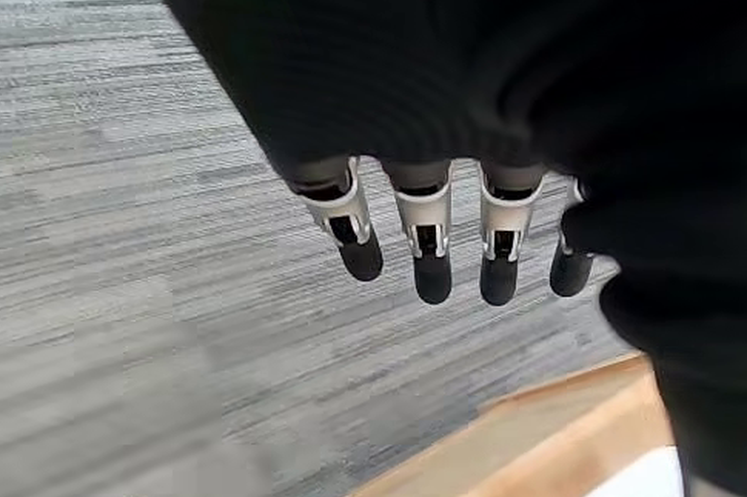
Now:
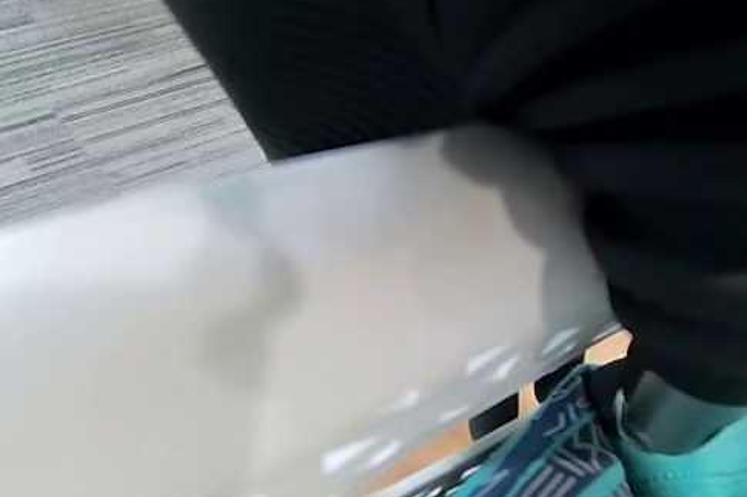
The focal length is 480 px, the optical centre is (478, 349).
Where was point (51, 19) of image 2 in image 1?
out of view
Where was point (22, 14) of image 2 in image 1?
out of view
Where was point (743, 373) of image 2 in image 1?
on the gripper
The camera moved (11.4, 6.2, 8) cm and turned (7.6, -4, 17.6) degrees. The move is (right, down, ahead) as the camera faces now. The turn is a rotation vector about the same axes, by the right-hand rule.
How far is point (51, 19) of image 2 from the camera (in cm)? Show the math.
Match in image 1: out of view, so can't triangulate
Estimated depth ~ 63.6 cm
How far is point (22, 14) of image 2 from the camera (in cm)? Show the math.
Match in image 1: out of view, so can't triangulate
Estimated depth ~ 62.2 cm
